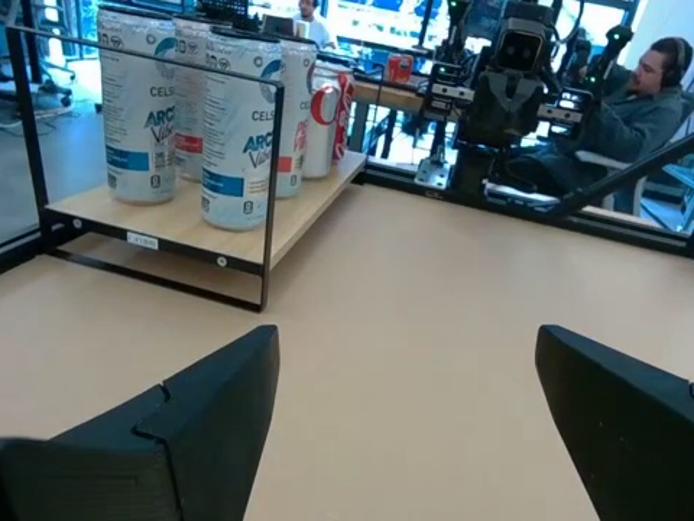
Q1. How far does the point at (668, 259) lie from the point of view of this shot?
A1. Around 74.2 centimeters.

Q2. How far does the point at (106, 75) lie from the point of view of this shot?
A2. Around 40.4 centimeters.

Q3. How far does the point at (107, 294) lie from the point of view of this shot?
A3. Around 41.1 centimeters.

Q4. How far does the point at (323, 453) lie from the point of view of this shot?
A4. Around 30.6 centimeters.

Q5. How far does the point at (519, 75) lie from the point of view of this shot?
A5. Around 62.5 centimeters.

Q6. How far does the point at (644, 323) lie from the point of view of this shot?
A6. Around 52.0 centimeters.

